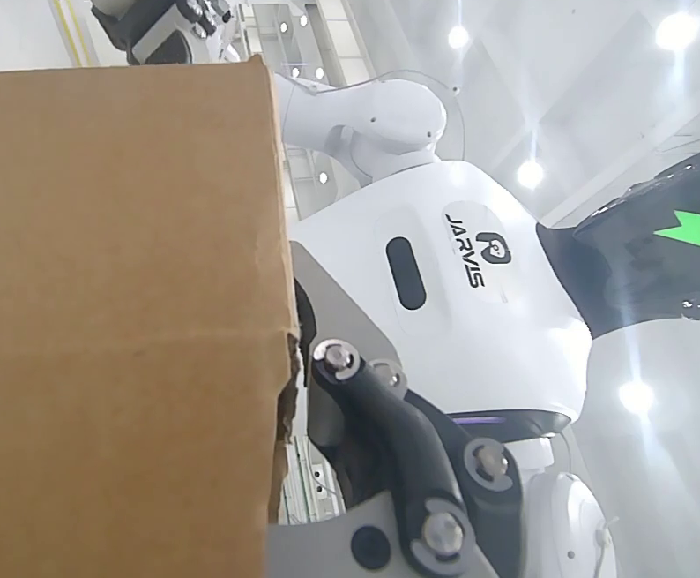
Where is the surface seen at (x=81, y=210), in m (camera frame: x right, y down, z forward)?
(-0.047, -0.013, 0.067)

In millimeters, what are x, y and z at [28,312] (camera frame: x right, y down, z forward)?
(-47, 4, 55)

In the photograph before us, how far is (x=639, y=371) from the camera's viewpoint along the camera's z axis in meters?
4.101

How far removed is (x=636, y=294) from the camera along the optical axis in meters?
0.479

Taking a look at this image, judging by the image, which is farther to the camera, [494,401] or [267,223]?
[494,401]

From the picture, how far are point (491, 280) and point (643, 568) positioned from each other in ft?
17.796

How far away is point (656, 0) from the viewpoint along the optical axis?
350.4cm

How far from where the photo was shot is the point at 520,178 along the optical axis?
4.793 meters

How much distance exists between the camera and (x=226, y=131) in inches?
3.28

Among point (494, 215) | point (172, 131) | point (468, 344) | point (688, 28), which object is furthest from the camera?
point (688, 28)

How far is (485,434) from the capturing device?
0.403 meters

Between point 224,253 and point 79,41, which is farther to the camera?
point 79,41

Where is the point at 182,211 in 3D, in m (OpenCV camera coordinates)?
(-0.029, -0.013, 0.070)

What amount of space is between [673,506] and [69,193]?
17.278 ft

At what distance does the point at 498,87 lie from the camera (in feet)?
15.483

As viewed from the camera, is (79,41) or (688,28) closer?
(79,41)

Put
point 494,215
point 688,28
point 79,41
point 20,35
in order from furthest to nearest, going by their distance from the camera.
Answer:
point 688,28
point 79,41
point 20,35
point 494,215

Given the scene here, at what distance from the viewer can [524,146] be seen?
15.364ft

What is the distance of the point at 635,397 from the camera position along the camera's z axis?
418.4 centimetres

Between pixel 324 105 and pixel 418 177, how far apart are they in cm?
17.4

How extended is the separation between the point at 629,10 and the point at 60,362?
4.993 metres

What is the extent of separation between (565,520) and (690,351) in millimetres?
4258

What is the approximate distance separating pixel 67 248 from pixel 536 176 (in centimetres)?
518.1
